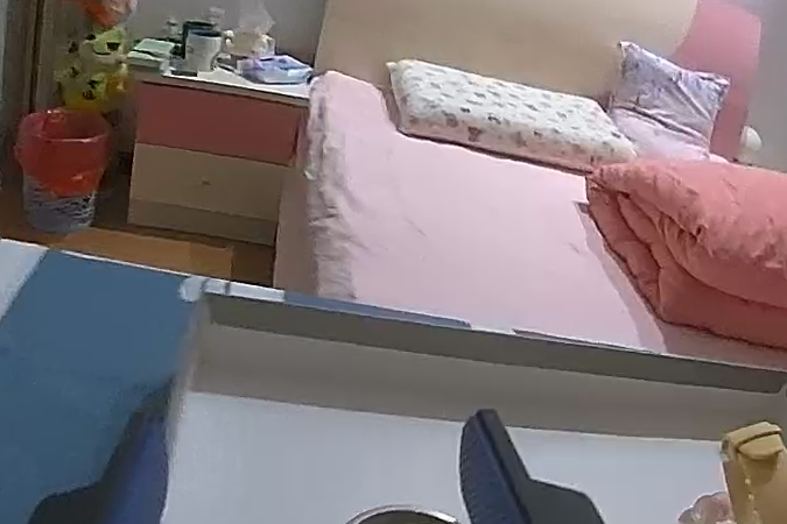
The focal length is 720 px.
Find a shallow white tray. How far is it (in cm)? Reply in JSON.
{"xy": [308, 418], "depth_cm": 29.0}
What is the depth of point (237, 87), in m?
1.857
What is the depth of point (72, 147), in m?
1.812
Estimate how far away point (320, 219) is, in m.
1.310
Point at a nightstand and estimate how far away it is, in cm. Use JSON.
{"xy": [217, 139], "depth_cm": 192.0}
